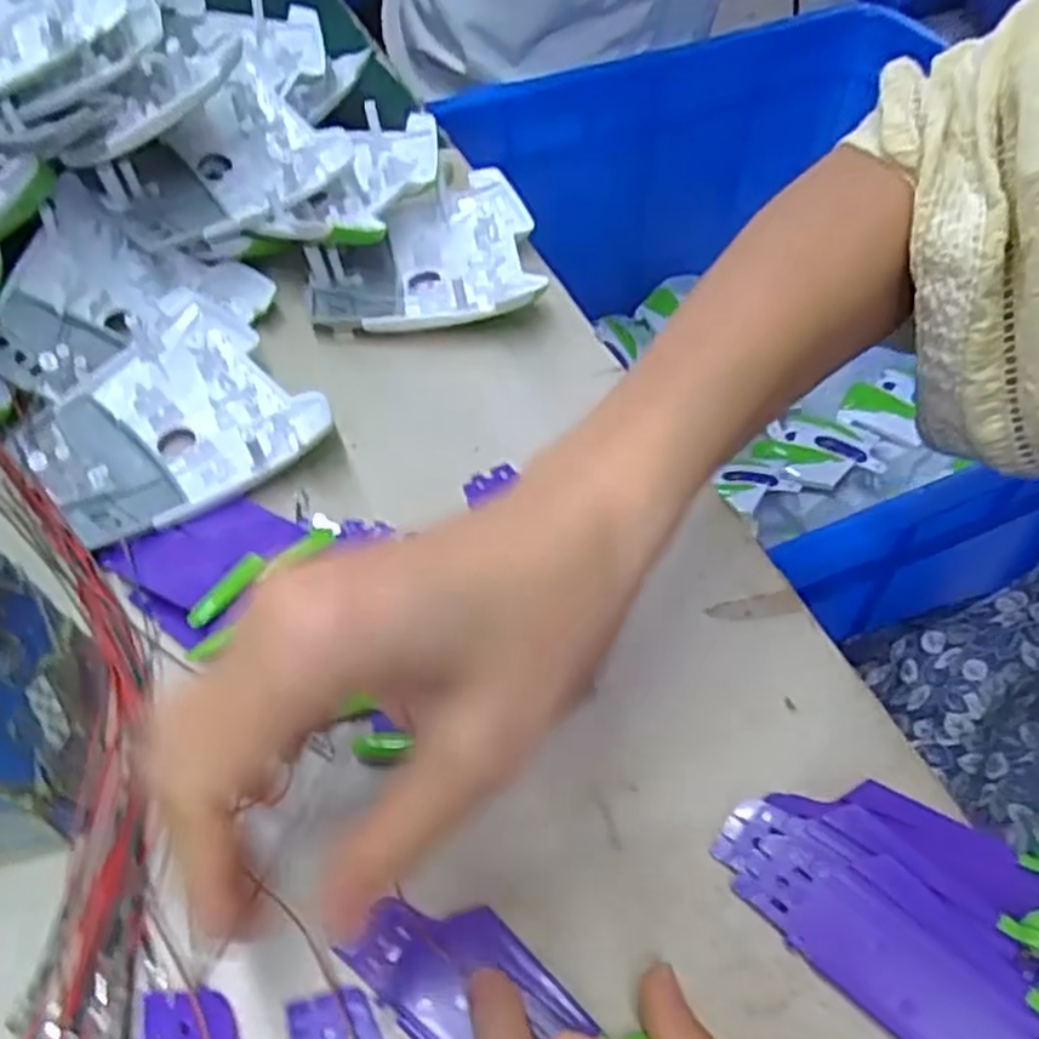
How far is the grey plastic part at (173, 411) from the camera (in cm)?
34.6
